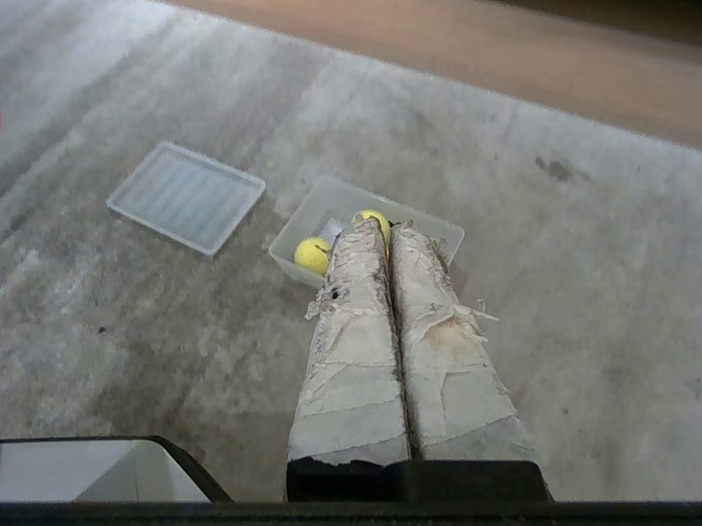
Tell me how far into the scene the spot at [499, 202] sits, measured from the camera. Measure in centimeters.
85.3
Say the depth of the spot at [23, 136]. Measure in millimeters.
1035
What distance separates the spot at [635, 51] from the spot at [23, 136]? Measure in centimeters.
137.0
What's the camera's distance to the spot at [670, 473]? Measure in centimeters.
62.1
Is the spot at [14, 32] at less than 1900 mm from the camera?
Yes.
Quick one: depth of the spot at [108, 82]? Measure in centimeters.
110.7
